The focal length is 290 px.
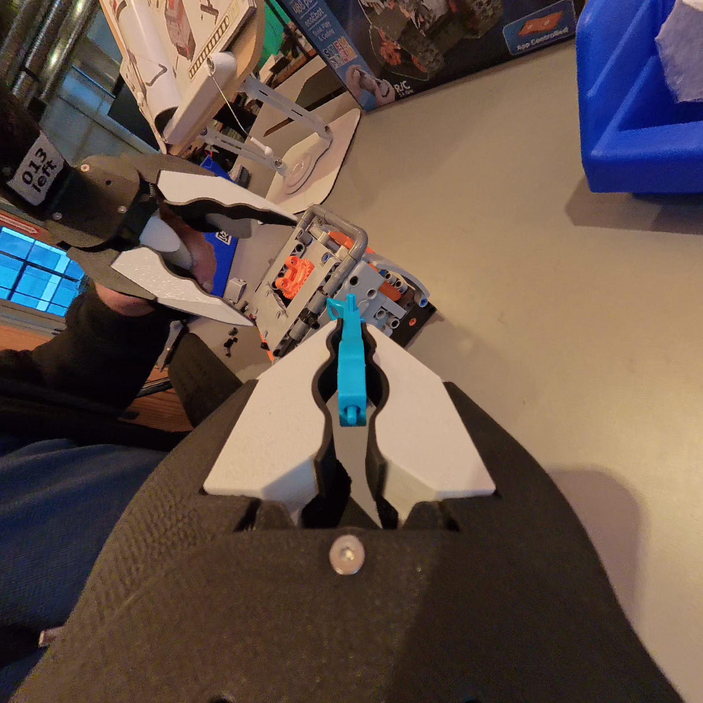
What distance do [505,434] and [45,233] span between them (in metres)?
5.379

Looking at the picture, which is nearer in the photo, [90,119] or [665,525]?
[665,525]

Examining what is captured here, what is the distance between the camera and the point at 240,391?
89 millimetres

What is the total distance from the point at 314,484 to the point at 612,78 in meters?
0.206

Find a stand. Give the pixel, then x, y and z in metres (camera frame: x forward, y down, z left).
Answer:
(220, 78), at (0.319, -0.296, 0.142)

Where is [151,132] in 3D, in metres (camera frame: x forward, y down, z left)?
(4.977, -3.692, 3.376)

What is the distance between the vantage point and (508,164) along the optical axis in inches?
9.41

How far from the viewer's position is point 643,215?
0.550 feet

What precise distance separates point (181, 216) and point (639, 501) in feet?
1.066

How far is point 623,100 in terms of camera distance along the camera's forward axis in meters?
0.142

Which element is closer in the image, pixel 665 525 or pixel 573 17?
pixel 665 525

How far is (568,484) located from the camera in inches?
5.96

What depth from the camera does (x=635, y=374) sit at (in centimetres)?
14.9

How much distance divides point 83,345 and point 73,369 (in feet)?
0.128

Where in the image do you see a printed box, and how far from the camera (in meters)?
(437,45), 0.289 meters

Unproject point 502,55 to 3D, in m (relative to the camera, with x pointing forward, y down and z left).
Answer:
(0.271, -0.272, -0.139)

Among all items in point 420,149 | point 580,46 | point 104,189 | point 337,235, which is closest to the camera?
point 580,46

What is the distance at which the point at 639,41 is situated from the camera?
131 millimetres

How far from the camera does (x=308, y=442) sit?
0.073 metres
